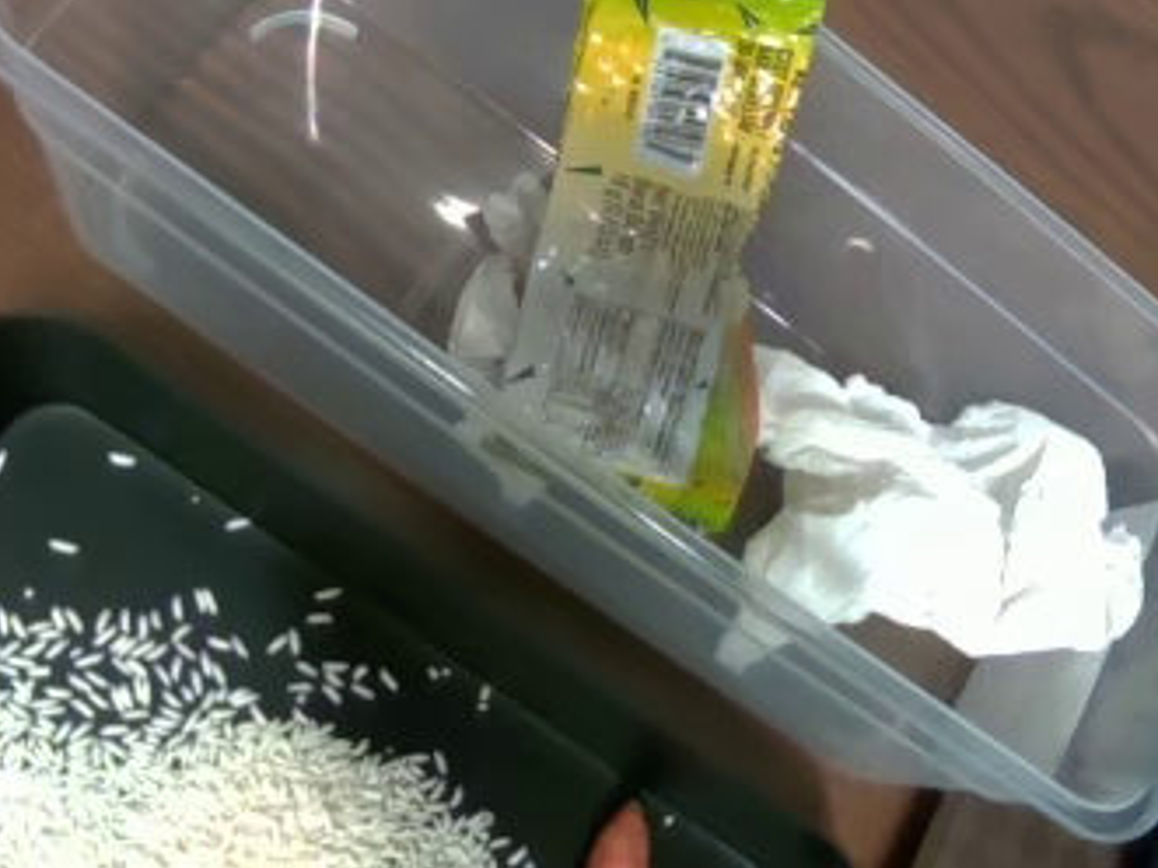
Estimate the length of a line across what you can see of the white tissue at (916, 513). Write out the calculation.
Real span ≈ 9.7 cm
Edges: (784, 482), (1138, 565)
Apparent span = √((1138 − 784)² + (565 − 482)²) = 364 px
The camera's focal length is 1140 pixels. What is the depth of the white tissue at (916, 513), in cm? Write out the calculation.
Distance from the camera = focal length × real span / apparent span = 1140 × 9.7 / 364 = 30.4 cm
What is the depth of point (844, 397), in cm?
32.9
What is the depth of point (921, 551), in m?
0.305
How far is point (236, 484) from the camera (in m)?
0.300
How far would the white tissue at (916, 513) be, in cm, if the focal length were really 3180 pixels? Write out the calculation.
Distance from the camera = focal length × real span / apparent span = 3180 × 9.7 / 364 = 84.7 cm
